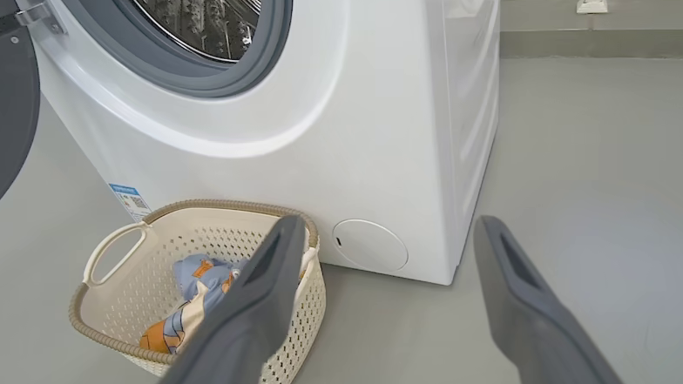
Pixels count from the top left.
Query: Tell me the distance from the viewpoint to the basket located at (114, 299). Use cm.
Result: 57.8 cm.
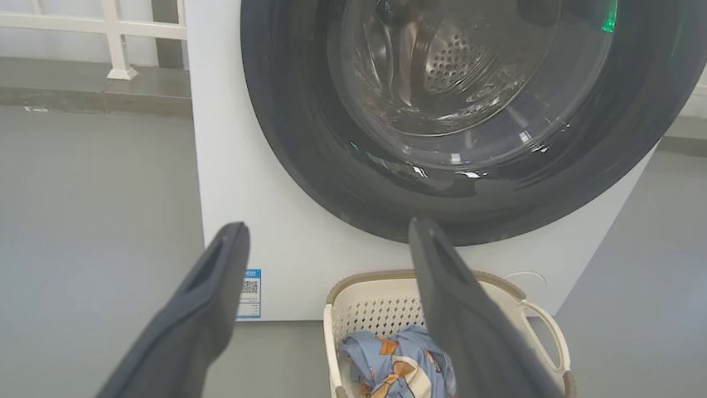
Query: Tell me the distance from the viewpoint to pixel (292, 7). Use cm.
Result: 35.2 cm.
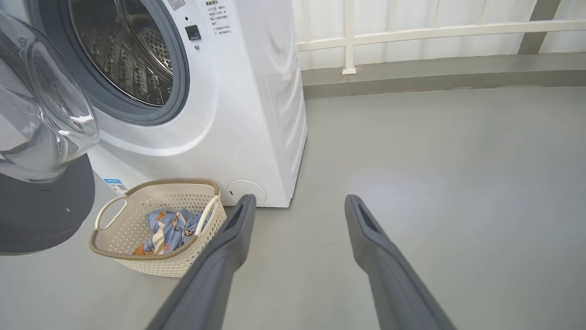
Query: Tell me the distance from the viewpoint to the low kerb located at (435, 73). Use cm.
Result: 101.6 cm.
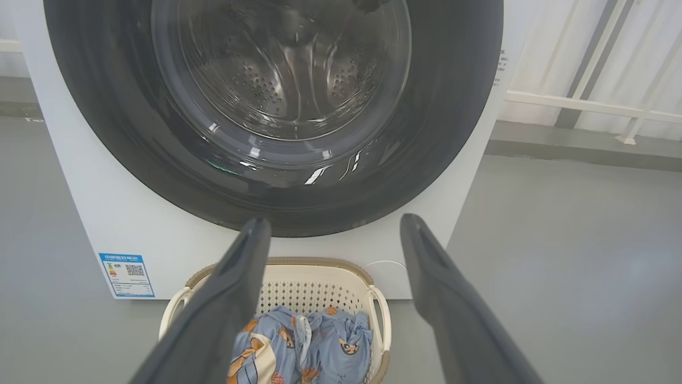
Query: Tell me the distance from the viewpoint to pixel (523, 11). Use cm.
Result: 37.1 cm.
